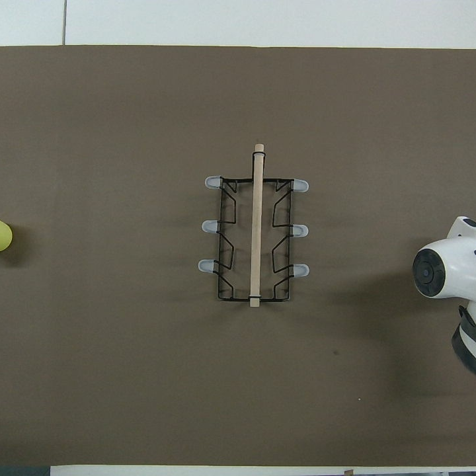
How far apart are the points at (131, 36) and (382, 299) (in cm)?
71.4
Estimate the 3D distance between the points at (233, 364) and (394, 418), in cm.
30.7
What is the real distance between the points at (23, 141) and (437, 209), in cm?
80.9
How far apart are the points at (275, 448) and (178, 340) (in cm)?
26.1
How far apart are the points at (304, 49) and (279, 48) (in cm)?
4.8
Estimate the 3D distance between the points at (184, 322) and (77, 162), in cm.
37.2
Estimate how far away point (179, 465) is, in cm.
81.2
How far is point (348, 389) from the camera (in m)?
0.826
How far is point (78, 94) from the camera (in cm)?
88.8
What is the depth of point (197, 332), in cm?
84.0
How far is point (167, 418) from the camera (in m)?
0.818
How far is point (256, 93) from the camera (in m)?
0.891
